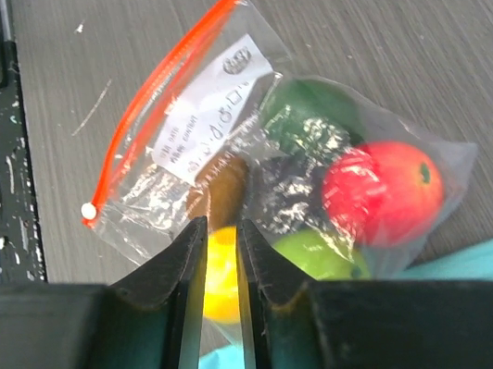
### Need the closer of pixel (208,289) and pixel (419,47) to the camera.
Pixel (208,289).

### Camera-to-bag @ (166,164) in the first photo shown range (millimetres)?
315 millimeters.

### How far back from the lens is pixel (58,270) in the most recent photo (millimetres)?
382 millimeters.

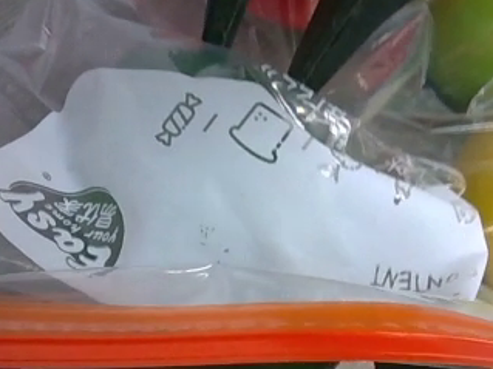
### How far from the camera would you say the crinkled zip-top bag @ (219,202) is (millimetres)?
116 millimeters.

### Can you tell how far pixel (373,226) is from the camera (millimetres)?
124 millimeters.

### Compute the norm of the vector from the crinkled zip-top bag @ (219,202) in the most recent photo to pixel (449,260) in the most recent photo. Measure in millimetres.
51 millimeters.

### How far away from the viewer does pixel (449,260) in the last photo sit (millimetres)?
129 millimeters.

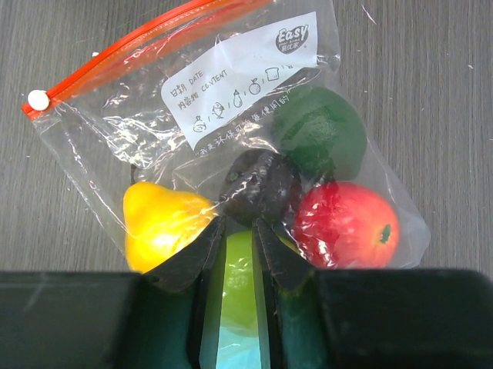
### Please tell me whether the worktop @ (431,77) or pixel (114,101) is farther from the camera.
The worktop @ (431,77).

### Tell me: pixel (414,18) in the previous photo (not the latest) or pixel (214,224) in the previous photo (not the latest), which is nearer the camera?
Pixel (214,224) in the previous photo (not the latest).

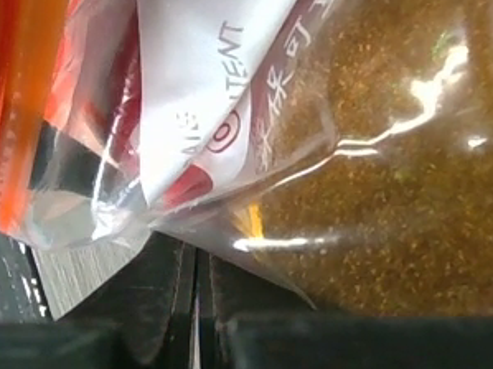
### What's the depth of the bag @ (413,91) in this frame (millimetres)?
116 millimeters.

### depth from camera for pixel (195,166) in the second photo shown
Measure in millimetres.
118 millimeters.

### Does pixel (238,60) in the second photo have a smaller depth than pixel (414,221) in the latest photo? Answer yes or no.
No.

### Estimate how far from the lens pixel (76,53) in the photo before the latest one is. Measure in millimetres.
271 millimeters.

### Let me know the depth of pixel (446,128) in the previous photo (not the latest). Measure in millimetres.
309 millimeters.

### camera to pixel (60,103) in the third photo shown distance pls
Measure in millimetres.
242 millimeters.

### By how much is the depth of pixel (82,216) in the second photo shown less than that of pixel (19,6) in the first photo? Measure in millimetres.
373 millimeters.

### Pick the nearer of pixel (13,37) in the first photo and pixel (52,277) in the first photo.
Pixel (52,277) in the first photo.

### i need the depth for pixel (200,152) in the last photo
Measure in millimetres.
114 millimeters.

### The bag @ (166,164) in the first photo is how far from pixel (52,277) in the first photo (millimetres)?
194 millimeters.

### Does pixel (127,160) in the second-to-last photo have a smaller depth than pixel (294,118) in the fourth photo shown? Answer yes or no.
No.

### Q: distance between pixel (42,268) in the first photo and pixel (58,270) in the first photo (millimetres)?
24 millimeters.

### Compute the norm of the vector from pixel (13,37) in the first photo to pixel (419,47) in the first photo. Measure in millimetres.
503 millimeters.

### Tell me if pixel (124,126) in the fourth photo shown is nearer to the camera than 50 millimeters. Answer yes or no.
No.

